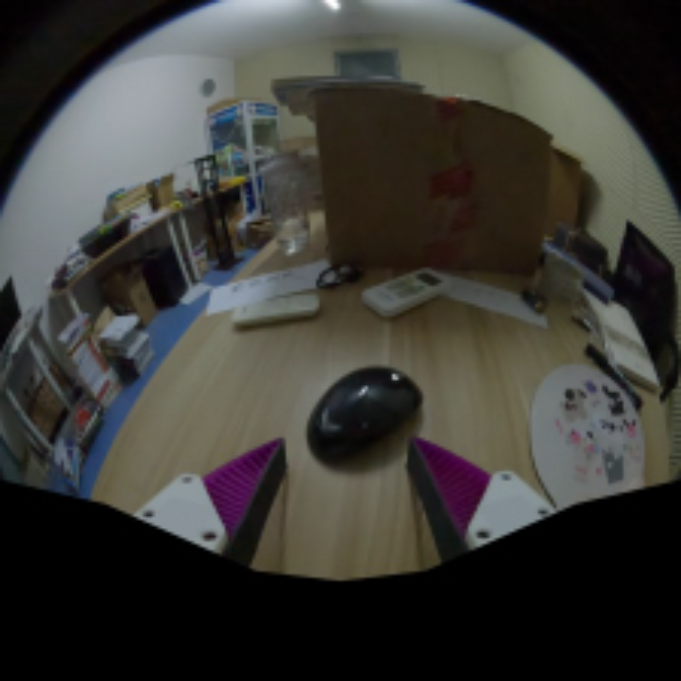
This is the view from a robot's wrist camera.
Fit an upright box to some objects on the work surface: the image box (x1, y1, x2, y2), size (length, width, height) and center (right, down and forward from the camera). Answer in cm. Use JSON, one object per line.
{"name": "black computer mouse", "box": [307, 368, 423, 462], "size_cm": [9.5, 5.3, 3.6], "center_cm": [1.8, 6.0, 21.0]}

